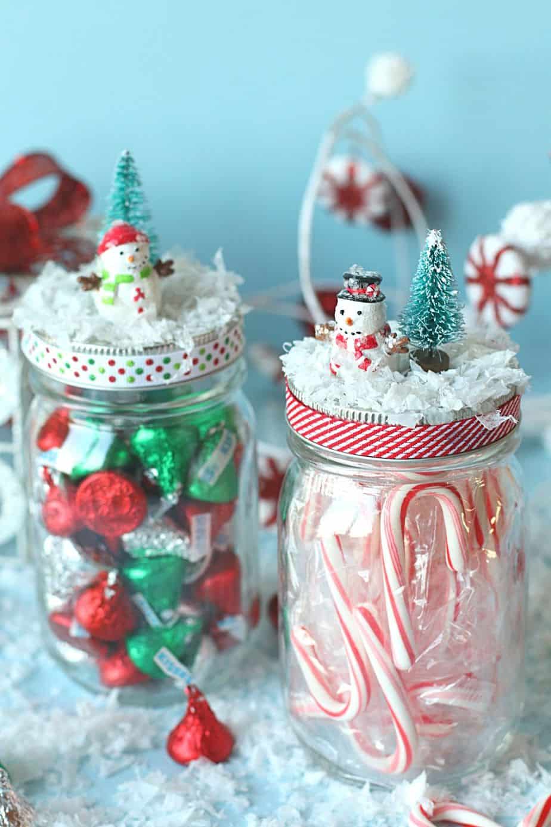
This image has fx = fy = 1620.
I'd like to know the width of the jar filled with candy canes at (403, 537). Reply in plain English. Roughly 7.7 cm.
length the candy cane at (398, 559) please
Reply in plain English. Roughly 5.9 cm at its longest.
Let's figure out how wide the jar filled with foil-wrapped chocolate at (145, 509) is. Reply in plain English. About 7.9 cm.
bigger one? the snowman figurine at (364, 325) vs the jar filled with candy canes at (403, 537)
Reply in plain English. Larger one: the jar filled with candy canes.
From this photo, how wide is the candy cane at (398, 559)? Reply in plain English. About 2.6 cm, judging by the image.
will need to grip the red striped washi tape, how wide is it
Reply in plain English. About 1.0 cm, judging by the image.
